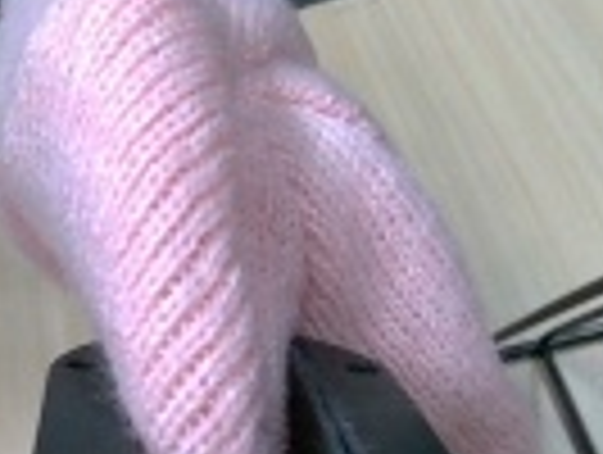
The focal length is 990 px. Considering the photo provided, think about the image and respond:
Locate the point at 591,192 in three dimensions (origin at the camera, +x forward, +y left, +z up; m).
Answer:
(0.399, -0.105, 0.011)

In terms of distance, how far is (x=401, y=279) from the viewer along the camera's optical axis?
12.8 cm

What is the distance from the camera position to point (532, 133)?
0.420m

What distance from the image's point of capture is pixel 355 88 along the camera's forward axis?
44.6 centimetres

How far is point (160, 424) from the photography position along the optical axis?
85 mm

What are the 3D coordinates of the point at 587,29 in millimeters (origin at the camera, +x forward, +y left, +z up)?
(455, -116, 80)

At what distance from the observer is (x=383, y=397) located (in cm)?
9.5

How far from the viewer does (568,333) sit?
361mm

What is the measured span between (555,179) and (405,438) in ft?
1.081

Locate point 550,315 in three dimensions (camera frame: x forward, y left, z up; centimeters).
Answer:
(36.3, -8.4, -3.2)

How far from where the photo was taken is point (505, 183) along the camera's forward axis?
1.329 feet

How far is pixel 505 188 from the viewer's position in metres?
0.404

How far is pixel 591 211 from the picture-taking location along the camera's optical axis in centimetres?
39.3
